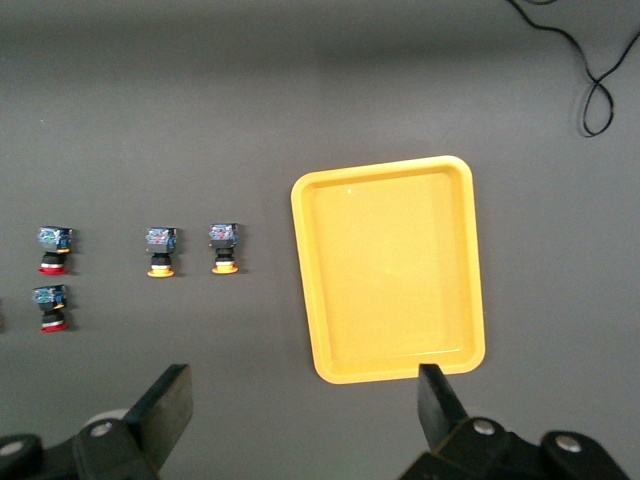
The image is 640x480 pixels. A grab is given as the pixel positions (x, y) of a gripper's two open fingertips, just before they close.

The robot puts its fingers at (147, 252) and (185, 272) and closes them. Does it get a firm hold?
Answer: Yes

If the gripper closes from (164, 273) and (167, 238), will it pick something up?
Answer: No

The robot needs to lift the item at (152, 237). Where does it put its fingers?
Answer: [[142, 249], [186, 253]]

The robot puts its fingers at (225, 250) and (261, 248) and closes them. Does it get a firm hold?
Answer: No

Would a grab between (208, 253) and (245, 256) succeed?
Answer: Yes

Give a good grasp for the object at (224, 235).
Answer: [[224, 219], [228, 275]]

